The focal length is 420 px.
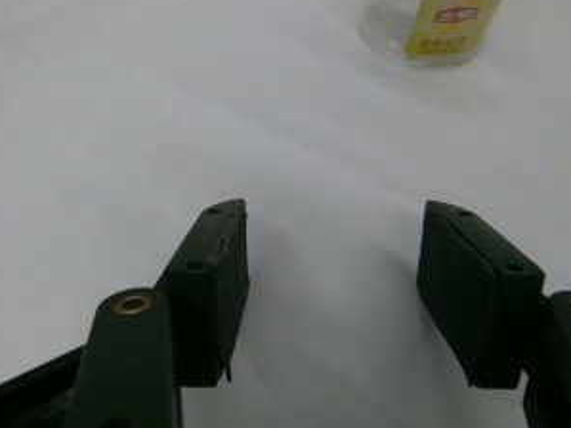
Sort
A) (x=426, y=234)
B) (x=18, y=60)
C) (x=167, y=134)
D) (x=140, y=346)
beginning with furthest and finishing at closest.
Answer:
(x=18, y=60) → (x=167, y=134) → (x=426, y=234) → (x=140, y=346)

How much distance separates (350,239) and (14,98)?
0.412 ft

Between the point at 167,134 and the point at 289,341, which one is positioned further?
the point at 167,134

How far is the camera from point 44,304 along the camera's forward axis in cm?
10.8

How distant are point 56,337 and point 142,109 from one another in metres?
0.08

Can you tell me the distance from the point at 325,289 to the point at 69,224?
7.5 centimetres

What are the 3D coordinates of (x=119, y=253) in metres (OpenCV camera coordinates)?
(-0.045, 0.011, 0.115)

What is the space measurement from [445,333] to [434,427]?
0.03 metres

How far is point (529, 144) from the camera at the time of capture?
130 mm

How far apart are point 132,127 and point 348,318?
0.303 feet

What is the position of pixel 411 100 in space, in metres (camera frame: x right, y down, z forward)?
(0.043, -0.039, 0.141)

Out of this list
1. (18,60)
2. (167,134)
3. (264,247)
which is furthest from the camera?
(18,60)

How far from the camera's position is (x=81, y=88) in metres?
0.15

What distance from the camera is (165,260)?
11.3 cm

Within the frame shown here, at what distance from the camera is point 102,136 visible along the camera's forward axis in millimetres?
137

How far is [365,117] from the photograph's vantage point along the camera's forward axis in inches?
5.43

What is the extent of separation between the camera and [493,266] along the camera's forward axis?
65mm

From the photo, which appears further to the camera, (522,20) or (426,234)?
(522,20)

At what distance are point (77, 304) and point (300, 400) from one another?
6.1cm

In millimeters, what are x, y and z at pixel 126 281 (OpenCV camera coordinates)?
(-41, 18, 110)

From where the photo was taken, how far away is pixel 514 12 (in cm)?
16.5

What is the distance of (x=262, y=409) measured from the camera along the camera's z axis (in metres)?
0.09

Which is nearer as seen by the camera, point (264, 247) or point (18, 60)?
point (264, 247)
